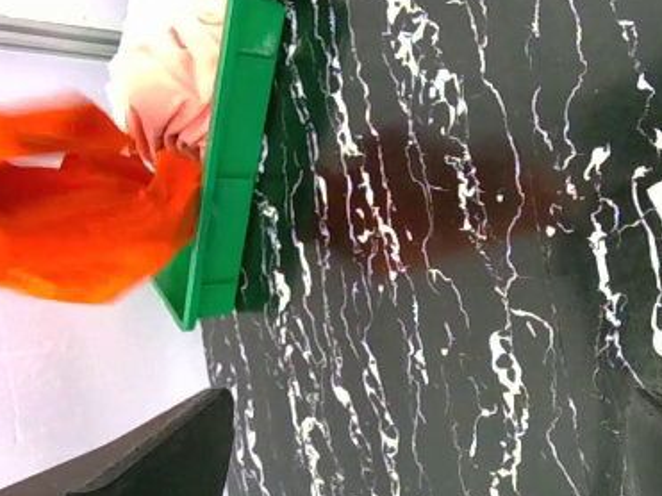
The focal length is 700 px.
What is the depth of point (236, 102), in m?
0.666
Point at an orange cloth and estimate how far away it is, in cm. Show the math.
Position in the image: (81, 231)
Opposite edges: (28, 109), (28, 293)
Size in pixels = 293 - 109 = 184 px
Real size: about 14.0 cm
Depth = focal length * real size / size in pixels = 700 * 14.0 / 184 = 53.3 cm
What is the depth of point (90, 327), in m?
0.874
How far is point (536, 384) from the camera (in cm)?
45.5
